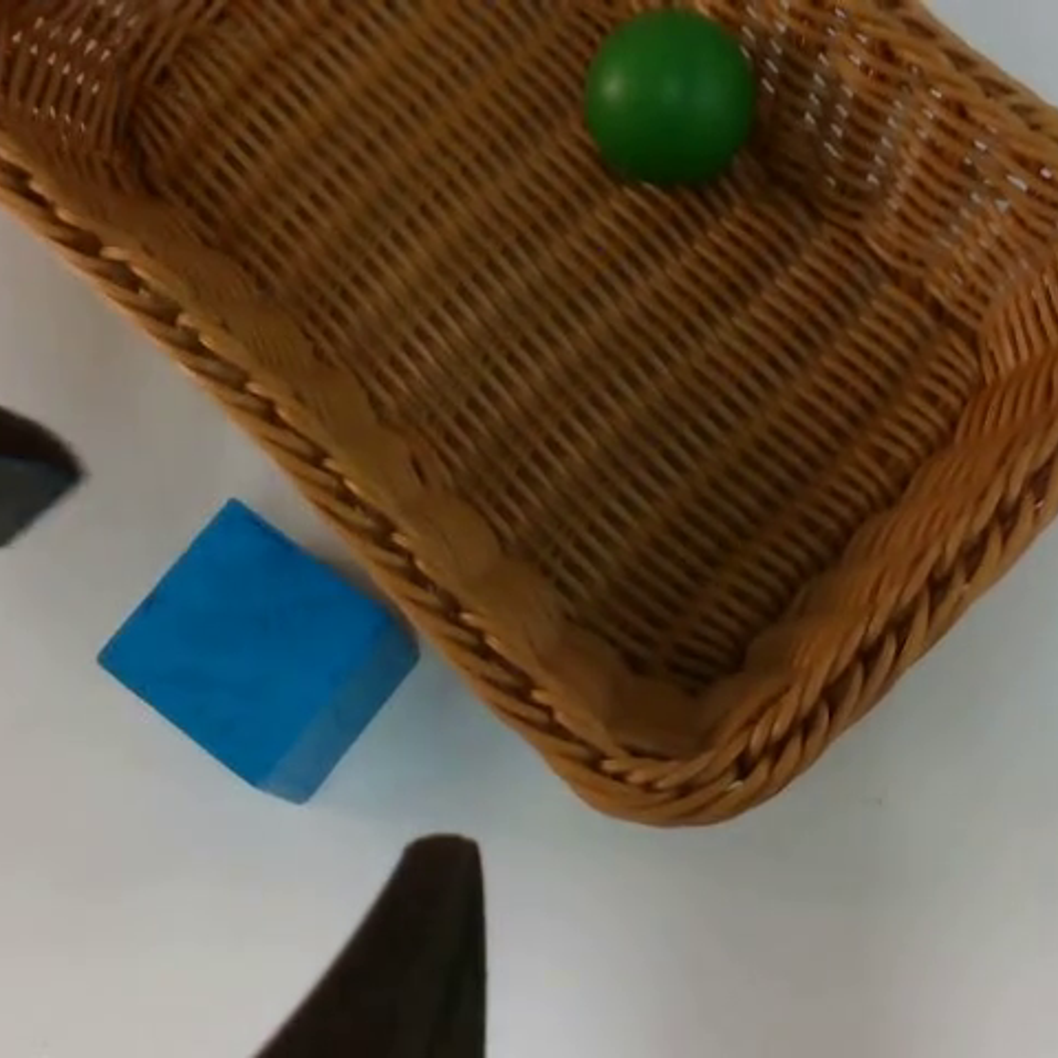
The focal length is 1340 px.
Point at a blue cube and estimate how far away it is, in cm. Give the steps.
Pixel: (261, 644)
Edge pixels: (166, 574), (362, 728)
Apparent size = sqrt((362 - 166)**2 + (728 - 574)**2) = 249 px
True size ~ 6.2 cm
Distance from the camera = focal length * true size / apparent size = 1340 * 6.2 / 249 = 33.4 cm
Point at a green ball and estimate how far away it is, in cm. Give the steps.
Pixel: (671, 93)
Edge pixels: (585, 98), (757, 98)
Apparent size = 757 - 585 = 172 px
True size ~ 4.5 cm
Distance from the camera = focal length * true size / apparent size = 1340 * 4.5 / 172 = 35.1 cm
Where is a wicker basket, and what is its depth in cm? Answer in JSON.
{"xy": [503, 640], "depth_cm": 28.9}
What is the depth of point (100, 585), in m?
0.363
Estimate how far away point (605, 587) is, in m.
0.342
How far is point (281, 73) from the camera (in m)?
0.382
